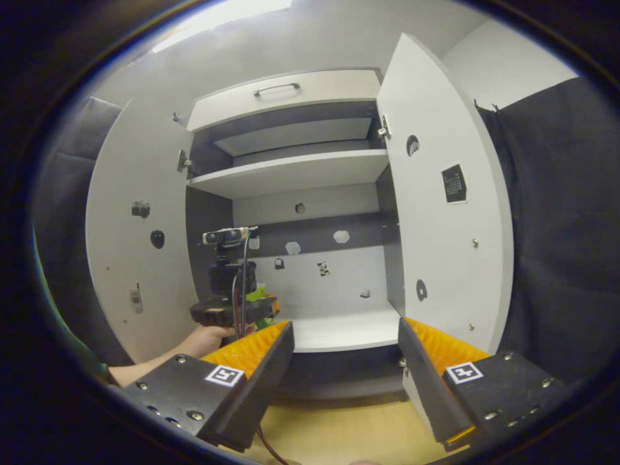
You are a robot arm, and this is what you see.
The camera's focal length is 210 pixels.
point (311,261) / the handle near (279,88) distance ... 0.602 metres
point (285,298) distance to camera ... 0.697 metres
dist point (268,265) to point (321,237) ... 0.215 metres
the handle near (279,88) depth from viewpoint ... 0.401 metres
